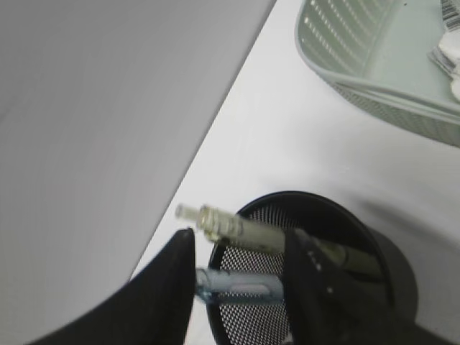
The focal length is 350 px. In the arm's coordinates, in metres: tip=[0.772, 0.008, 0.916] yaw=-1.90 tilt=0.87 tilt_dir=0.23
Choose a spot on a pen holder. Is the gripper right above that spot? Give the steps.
Pen holder: at (237, 323)
Going straight down, the gripper lands at: (350, 275)
Gap right in the picture ≈ -0.028 m
Gap up in the picture ≈ -0.023 m
Picture right, in the arm's axes = (cos(yaw), sin(yaw)) = (cos(-1.90), sin(-1.90)) = (-0.323, -0.946)
Picture up, in the arm's axes = (-sin(yaw), cos(yaw)) = (0.946, -0.323)
Move = gap right × picture right + gap up × picture up = -0.028 × (-0.323, -0.946) + (-0.023) × (0.946, -0.323) = (-0.013, 0.034) m
Target = tip + move = (0.772, 0.008) + (-0.013, 0.034) = (0.759, 0.042) m
Distance to move = √((-0.013)² + 0.034²) = 0.036 m
Lined up (within 0.02 m)? 0.036 ≥ 0.02, so no
